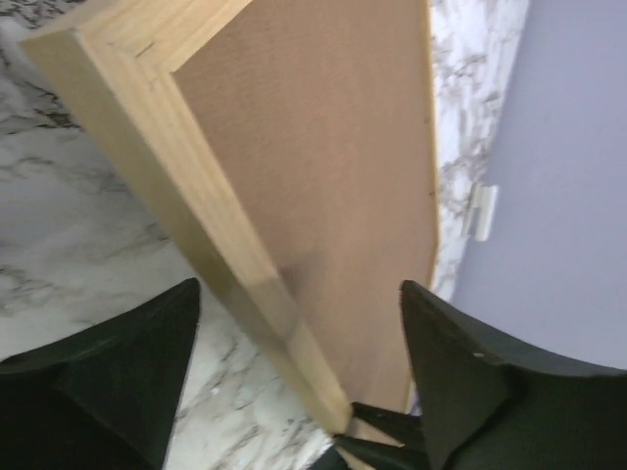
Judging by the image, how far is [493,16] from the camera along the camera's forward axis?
1.748ft

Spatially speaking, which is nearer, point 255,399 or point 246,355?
point 246,355

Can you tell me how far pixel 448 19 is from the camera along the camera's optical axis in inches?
16.27

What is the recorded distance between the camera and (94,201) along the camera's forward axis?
16.8 centimetres

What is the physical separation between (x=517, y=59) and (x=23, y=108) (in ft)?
2.643

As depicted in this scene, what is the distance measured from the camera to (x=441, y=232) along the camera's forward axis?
1.929 ft

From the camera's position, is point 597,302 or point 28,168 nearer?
point 28,168

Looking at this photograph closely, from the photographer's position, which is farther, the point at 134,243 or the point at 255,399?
the point at 255,399

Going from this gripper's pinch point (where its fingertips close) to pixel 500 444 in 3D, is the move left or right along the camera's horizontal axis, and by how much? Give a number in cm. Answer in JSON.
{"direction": "right", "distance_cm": 4.1}

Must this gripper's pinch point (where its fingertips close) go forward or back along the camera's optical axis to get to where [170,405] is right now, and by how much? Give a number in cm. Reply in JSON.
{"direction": "back", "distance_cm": 3.0}

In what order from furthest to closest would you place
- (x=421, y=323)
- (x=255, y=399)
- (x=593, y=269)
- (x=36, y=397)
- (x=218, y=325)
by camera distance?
(x=593, y=269)
(x=255, y=399)
(x=218, y=325)
(x=421, y=323)
(x=36, y=397)

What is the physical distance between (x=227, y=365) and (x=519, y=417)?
23.8 cm

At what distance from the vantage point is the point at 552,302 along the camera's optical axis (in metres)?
0.717

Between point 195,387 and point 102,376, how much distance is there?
18.7 centimetres

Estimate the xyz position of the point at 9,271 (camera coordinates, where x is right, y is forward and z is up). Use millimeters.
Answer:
(-121, 149, -13)

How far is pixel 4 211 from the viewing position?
0.143 m

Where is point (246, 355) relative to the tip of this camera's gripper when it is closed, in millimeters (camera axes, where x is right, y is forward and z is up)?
(-46, 137, -68)

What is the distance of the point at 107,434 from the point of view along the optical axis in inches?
3.25

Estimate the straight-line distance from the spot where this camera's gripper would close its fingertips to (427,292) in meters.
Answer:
0.049

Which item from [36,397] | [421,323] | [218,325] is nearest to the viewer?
[36,397]

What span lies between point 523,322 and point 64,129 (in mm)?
810

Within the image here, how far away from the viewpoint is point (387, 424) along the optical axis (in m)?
0.210

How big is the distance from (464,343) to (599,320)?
0.767 metres

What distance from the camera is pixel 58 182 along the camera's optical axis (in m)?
0.155

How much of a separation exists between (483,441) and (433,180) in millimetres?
434

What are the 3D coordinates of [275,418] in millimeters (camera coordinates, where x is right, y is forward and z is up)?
(-37, 345, -162)

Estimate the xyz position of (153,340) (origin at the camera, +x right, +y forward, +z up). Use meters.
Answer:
(-0.045, 0.106, -0.028)
